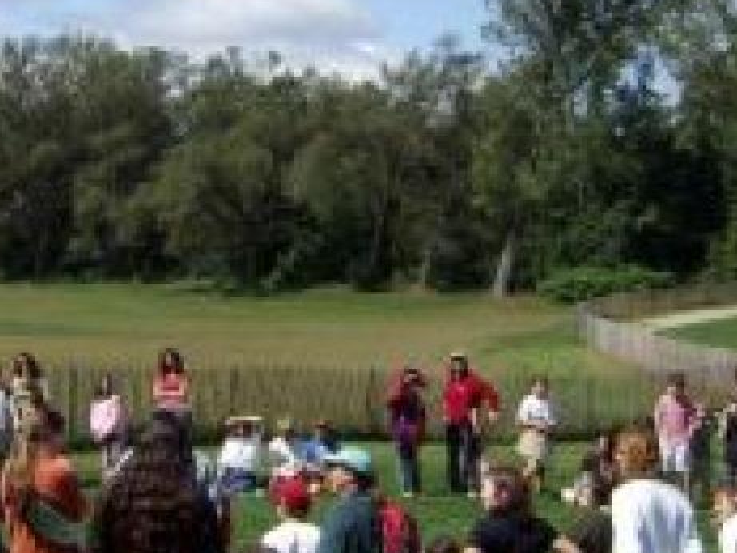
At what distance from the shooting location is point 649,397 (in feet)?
129

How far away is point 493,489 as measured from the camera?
1198 cm

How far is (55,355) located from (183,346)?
8.08 metres

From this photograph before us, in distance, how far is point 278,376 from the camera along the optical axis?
38974 millimetres

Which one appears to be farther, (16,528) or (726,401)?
(726,401)

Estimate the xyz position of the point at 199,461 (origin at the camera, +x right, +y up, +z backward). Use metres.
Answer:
(-1.29, -1.40, -16.32)

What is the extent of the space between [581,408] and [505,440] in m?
4.01

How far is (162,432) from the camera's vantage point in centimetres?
941

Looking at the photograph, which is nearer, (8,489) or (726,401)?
(8,489)

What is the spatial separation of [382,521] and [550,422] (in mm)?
15037

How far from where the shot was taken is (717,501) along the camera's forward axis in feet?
52.8

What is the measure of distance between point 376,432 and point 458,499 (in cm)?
1160

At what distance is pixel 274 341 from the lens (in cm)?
7054

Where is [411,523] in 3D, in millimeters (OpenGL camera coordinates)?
(272, -1569, -13746)

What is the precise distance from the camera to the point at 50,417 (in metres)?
13.1

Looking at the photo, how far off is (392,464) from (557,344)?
33786mm

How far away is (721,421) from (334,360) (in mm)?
31873

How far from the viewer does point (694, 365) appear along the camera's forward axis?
43676 mm

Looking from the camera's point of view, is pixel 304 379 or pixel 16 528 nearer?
pixel 16 528

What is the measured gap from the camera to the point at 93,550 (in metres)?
9.19

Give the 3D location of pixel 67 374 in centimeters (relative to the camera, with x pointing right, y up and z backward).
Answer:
(-507, -166, -3614)
